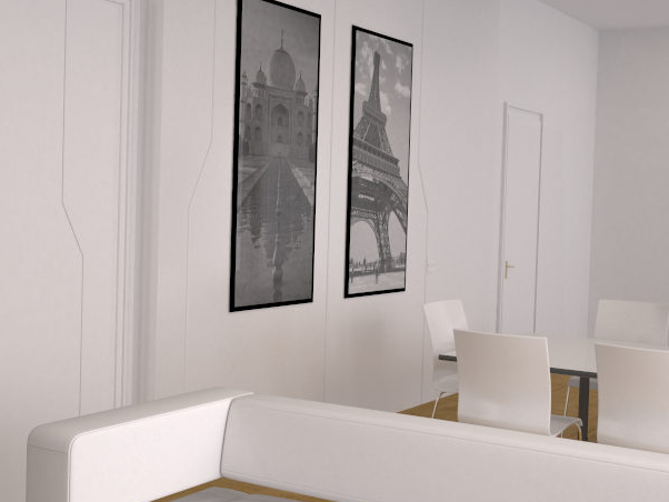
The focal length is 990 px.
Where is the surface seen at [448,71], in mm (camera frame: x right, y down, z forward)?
(875, -1379, 7508)

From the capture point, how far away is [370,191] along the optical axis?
6.64 m

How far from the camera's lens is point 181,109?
514 cm

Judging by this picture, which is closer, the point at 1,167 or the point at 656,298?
the point at 1,167

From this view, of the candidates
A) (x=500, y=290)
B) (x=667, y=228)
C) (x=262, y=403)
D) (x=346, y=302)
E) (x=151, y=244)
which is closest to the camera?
(x=262, y=403)

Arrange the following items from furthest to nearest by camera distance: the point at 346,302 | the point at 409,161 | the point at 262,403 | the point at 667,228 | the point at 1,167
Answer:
the point at 667,228 > the point at 409,161 > the point at 346,302 > the point at 1,167 > the point at 262,403

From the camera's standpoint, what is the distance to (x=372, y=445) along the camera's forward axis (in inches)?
116

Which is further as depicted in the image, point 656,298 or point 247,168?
point 656,298

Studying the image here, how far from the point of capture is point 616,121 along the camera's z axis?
34.9 feet

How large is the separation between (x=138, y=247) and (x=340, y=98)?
72.6 inches

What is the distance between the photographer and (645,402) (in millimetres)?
4171

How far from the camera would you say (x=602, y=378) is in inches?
169

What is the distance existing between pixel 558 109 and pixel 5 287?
6.69m

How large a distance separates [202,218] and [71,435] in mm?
2629

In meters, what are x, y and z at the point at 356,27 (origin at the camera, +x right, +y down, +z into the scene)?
(0.14, -1.46, 6.41)

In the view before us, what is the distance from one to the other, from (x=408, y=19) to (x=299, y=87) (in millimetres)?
1440

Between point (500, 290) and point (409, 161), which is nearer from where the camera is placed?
point (409, 161)

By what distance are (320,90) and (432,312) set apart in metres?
1.56

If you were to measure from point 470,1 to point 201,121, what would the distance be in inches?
131

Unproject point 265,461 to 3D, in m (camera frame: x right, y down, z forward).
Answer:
(-0.22, 0.67, 3.16)

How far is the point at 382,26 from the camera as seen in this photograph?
6697 millimetres

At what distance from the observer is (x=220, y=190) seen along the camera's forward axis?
17.8 feet

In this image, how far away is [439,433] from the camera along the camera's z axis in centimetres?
285
